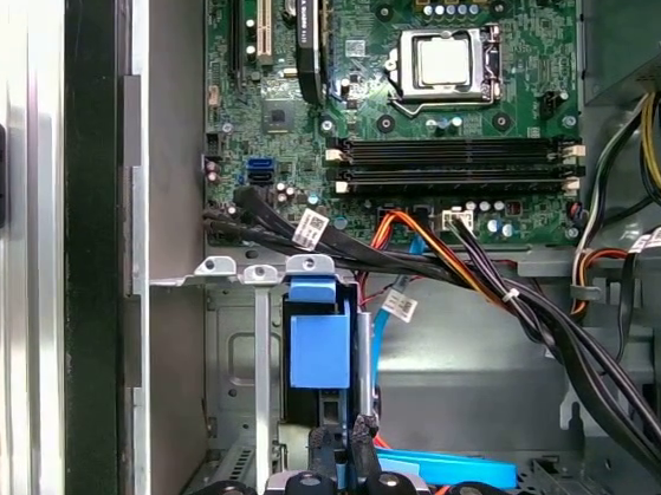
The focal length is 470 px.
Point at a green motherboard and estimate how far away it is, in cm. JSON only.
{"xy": [260, 117], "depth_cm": 31.0}
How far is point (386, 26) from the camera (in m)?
0.308
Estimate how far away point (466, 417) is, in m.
0.317
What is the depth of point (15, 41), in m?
0.339
